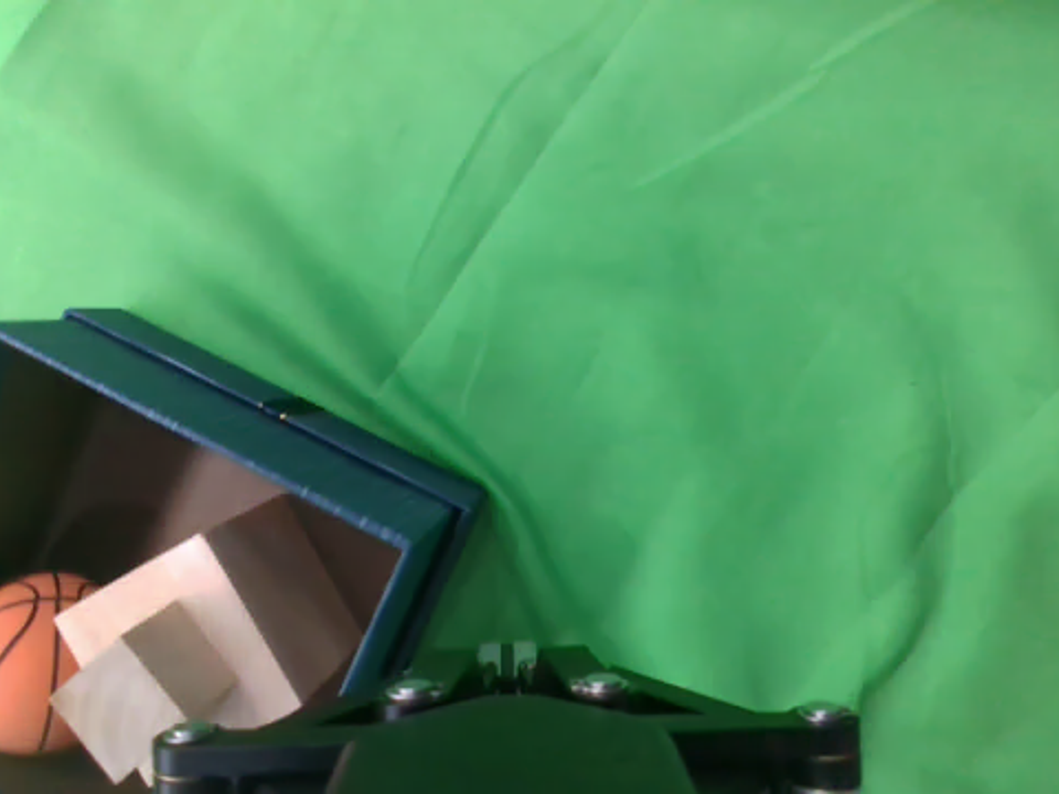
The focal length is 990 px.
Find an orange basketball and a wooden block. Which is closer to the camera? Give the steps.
Orange basketball: at (5, 662), depth ≈ 31.4 cm
Wooden block: at (153, 684), depth ≈ 27.7 cm
Comparison: 27.7 < 31.4
Answer: wooden block
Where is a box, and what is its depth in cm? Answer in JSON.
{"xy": [118, 442], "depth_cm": 37.3}
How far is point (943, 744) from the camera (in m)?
0.324
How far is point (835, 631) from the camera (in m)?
0.330
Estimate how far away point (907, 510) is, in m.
0.324
